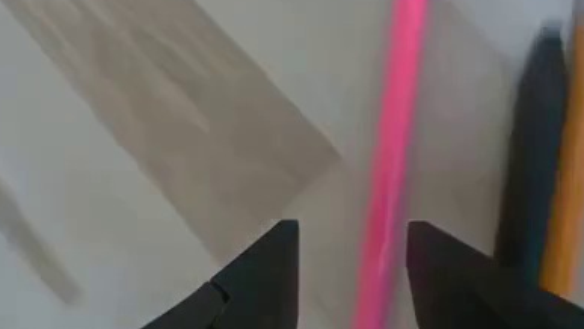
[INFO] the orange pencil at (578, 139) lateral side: right
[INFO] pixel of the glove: not in view
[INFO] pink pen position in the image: (385, 168)
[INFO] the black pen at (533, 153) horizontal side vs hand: right
